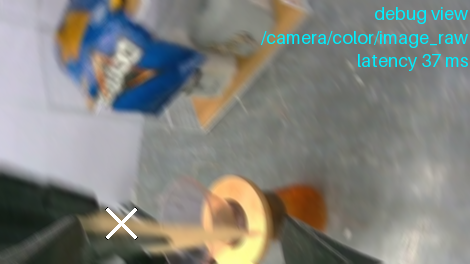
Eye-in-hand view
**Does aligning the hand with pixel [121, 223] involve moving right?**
Nope.

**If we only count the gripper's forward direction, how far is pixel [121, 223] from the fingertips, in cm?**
4.6cm.

